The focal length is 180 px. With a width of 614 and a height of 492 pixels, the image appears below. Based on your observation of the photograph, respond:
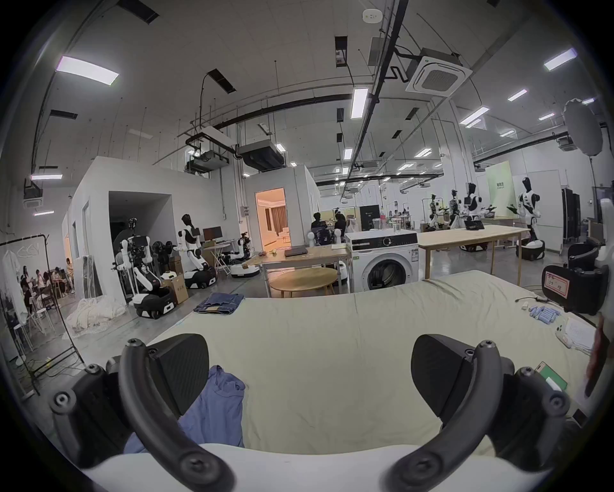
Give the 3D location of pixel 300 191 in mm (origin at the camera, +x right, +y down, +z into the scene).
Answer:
(-237, -1967, 6338)

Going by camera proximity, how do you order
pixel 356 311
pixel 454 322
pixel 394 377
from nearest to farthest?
pixel 394 377 → pixel 454 322 → pixel 356 311

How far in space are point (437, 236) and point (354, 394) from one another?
182.4 cm

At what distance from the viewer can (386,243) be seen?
4.539 feet

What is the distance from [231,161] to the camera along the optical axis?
568.5 cm

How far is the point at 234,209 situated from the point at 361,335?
20.157 ft

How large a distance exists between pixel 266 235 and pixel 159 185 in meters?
4.40

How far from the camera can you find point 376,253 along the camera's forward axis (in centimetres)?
140.4

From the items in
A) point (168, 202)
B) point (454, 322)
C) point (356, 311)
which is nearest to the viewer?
point (454, 322)

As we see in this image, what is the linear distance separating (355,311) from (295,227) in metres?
5.79

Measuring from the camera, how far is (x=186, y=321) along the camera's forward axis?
82.7 centimetres

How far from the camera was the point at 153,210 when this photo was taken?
157.61 inches

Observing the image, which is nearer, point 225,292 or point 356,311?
point 356,311

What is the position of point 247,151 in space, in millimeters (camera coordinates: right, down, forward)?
(-1775, -2798, 4746)

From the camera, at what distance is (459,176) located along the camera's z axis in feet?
14.91

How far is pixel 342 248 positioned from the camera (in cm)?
170.7

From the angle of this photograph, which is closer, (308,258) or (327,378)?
(327,378)

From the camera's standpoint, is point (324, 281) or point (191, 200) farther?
point (191, 200)

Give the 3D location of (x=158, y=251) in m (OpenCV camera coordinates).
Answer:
(-3.764, 0.118, 3.597)

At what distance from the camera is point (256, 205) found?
21.519 ft

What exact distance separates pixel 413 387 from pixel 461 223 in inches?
225.95

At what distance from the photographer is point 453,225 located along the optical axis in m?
4.15

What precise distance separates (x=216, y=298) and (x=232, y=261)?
2971 mm
